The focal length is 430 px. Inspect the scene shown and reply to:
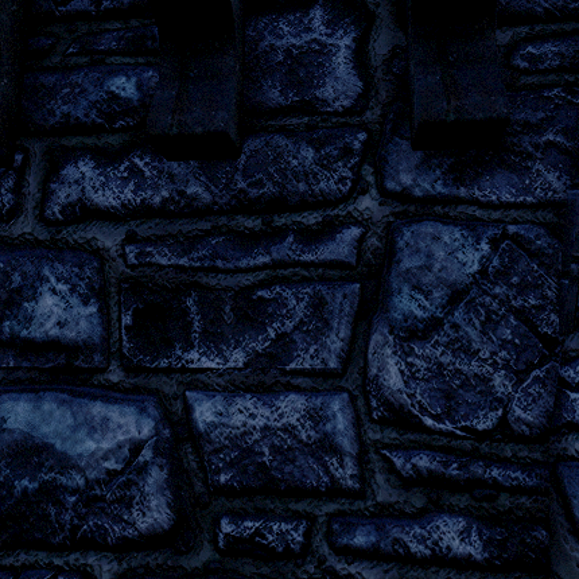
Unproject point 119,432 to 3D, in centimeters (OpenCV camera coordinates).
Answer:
(-63, 53, 171)

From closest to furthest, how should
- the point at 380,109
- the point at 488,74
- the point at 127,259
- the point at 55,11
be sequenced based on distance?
the point at 488,74 → the point at 380,109 → the point at 127,259 → the point at 55,11

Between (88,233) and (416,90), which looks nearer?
(416,90)

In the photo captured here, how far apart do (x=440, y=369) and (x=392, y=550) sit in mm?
627

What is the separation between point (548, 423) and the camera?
148 centimetres

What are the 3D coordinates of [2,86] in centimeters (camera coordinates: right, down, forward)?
(-120, -85, 181)

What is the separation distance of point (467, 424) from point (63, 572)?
5.07ft

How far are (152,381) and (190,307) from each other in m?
0.31

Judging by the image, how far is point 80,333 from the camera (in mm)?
1775

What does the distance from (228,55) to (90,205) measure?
0.83 meters

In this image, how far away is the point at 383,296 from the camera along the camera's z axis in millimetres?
1600

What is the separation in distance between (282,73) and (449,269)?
1.06 metres

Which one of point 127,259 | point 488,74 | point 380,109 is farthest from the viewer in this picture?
point 127,259

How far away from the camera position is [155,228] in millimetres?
1766

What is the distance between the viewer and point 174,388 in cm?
170

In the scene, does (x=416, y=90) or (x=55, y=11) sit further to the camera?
(x=55, y=11)

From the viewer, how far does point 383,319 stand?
159 cm

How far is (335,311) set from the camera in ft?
5.33

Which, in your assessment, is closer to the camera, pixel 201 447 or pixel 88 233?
pixel 201 447

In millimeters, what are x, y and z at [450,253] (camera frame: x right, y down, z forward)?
(606, -137, 1574)

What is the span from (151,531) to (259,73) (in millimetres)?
1813

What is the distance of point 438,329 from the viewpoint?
156 cm

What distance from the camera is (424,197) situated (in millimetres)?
1606
